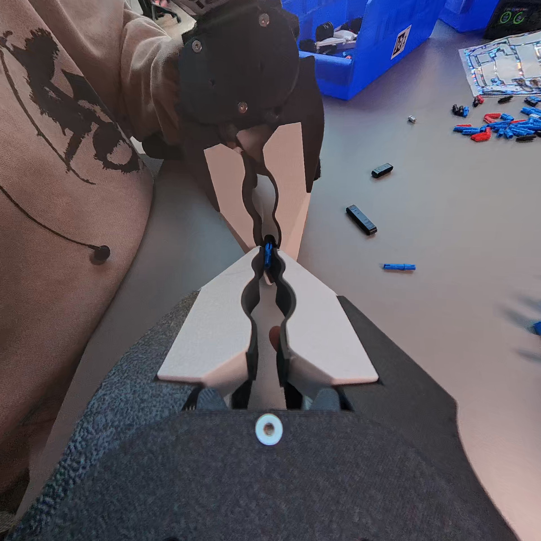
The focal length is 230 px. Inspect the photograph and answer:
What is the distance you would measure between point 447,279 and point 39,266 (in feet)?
1.072

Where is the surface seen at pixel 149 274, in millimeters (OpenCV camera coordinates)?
(-122, 4, 228)

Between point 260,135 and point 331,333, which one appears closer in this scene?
point 331,333

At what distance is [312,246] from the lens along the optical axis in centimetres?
22.0

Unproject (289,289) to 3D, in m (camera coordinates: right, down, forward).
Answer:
(0.008, 0.008, 0.098)

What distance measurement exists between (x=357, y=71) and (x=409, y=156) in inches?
6.12

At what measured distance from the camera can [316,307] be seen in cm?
8.8

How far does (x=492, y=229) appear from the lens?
0.669ft

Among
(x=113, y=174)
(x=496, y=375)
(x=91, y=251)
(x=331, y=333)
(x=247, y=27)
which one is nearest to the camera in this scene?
(x=331, y=333)

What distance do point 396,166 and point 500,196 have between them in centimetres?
10.1

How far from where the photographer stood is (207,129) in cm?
14.5

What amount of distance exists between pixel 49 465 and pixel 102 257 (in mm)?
156

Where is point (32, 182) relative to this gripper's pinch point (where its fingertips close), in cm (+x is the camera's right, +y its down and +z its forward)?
(-18.4, -5.4, 2.3)

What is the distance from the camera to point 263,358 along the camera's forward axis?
0.570 ft

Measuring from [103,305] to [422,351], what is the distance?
10.64 inches

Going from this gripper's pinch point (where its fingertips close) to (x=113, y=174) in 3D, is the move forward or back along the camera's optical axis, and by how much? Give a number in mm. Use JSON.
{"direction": "forward", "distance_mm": 88}

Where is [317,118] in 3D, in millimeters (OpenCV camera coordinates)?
(27, -89, 132)

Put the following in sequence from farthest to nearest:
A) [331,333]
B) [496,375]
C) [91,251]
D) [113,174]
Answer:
1. [113,174]
2. [91,251]
3. [496,375]
4. [331,333]

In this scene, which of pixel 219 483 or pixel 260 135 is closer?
pixel 219 483

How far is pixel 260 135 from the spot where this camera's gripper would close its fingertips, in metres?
0.082

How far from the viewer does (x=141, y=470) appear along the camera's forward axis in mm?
43

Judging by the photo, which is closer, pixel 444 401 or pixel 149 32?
pixel 444 401

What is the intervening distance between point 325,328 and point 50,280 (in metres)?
0.224

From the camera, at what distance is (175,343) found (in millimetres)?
73

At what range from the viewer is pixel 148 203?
10.77 inches

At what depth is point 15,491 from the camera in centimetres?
18.3

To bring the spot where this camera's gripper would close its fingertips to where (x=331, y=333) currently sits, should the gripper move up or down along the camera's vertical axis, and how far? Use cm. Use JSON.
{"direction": "down", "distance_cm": 3.6}
